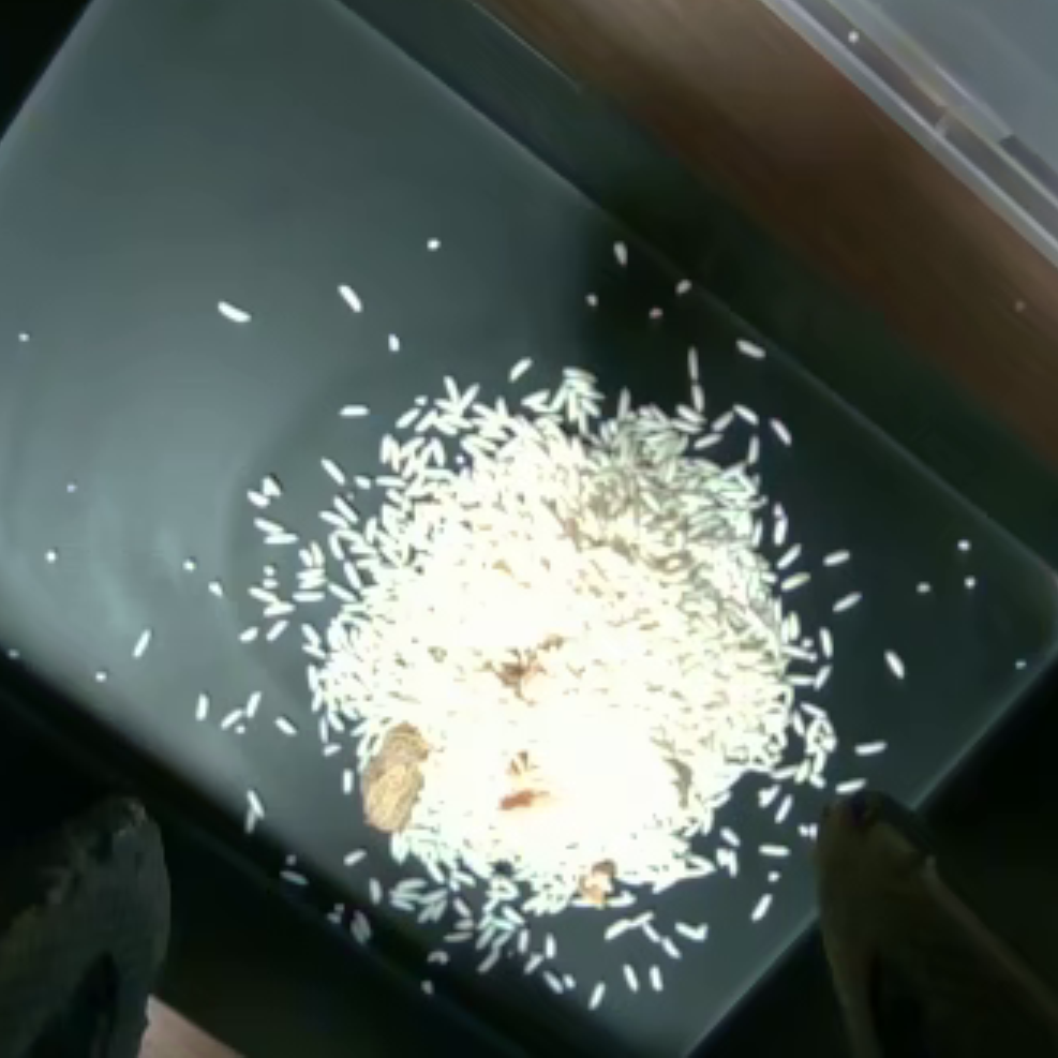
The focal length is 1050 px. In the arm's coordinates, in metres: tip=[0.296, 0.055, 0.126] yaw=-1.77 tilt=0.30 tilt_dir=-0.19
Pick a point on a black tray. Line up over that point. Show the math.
Black tray: pixel (291, 110)
Spot straight below the gripper: (477, 546)
Gap right in the picture ≈ -0.039 m
Gap up in the picture ≈ 0.090 m
Picture right, in the arm's axes = (cos(yaw), sin(yaw)) = (cos(-1.77), sin(-1.77)) = (-0.198, -0.980)
Picture up, in the arm's axes = (-sin(yaw), cos(yaw)) = (0.980, -0.198)
Move = gap right * picture right + gap up * picture up = -0.039 * (-0.198, -0.980) + 0.090 * (0.980, -0.198) = (0.096, 0.020) m
Goal = tip + move = (0.296, 0.055) + (0.096, 0.020) = (0.392, 0.075) m
Length of the move = sqrt(0.096^2 + 0.020^2) = 0.098 m
Already lined up (within 0.02 m)? 0.098 >= 0.02, so no
